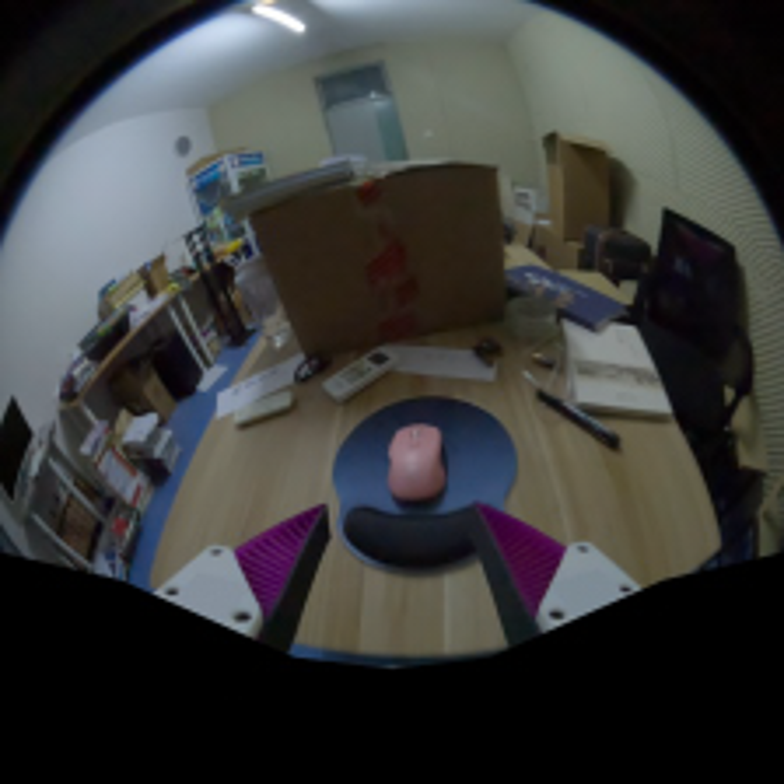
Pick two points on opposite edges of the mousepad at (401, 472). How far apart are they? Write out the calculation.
Actual size ≈ 22.2 cm
Edges: (340, 496), (504, 433)
Size in pixels = √((504 − 340)² + (496 − 433)²) = 176 px
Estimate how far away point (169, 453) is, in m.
1.406
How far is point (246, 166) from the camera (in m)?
2.414
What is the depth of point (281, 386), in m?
0.558
